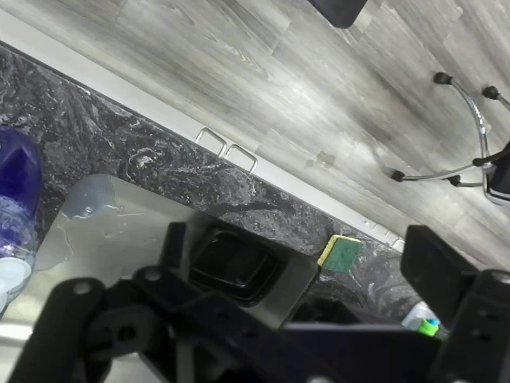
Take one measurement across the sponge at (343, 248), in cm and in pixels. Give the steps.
True size: about 8.0 cm
Endpoints: (331, 269), (350, 237)
Size in pixels = sqrt((350 - 331)^2 + (269 - 237)^2) = 37 px
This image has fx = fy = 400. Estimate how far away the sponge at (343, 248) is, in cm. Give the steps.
Depth = focal length * true size / size in pixels = 400 * 8.0 / 37 = 86.5 cm
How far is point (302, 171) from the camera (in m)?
1.93
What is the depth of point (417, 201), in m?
2.45
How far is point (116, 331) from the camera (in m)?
0.11
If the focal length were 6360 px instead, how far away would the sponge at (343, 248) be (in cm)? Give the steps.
Depth = focal length * true size / size in pixels = 6360 * 8.0 / 37 = 1375.1 cm
